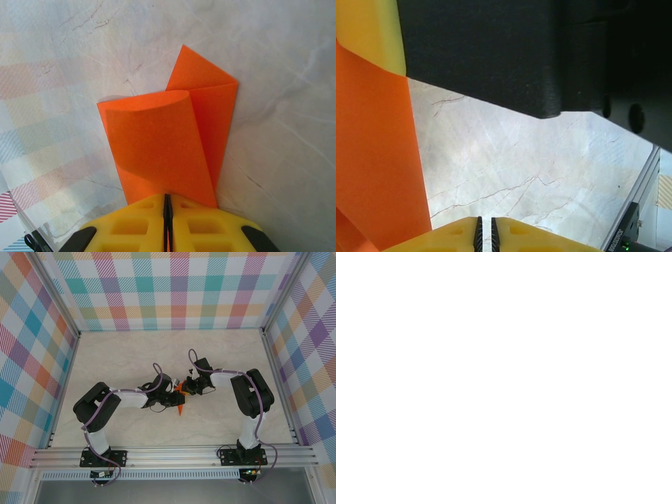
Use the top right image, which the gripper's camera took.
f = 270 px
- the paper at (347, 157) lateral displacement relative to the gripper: Left 1.8 inches
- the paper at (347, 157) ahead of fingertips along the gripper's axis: 0.3 inches
